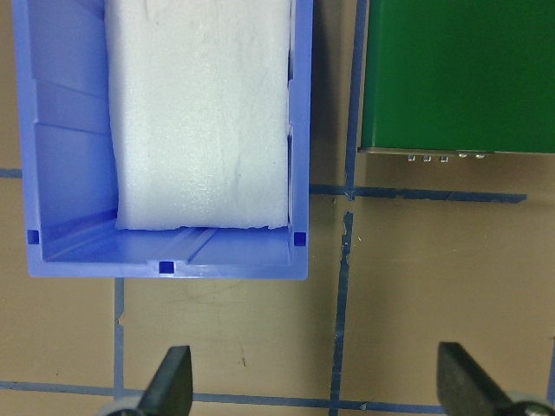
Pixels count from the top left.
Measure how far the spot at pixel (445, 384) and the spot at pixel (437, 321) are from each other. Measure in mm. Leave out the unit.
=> 319
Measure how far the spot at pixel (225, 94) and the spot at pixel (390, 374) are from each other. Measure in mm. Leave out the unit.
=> 340
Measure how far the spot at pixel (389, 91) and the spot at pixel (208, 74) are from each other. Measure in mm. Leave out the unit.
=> 163
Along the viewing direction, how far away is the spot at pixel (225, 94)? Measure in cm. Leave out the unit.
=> 37.1
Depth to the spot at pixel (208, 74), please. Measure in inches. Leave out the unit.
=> 14.5
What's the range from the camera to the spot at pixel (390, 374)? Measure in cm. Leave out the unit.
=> 43.7
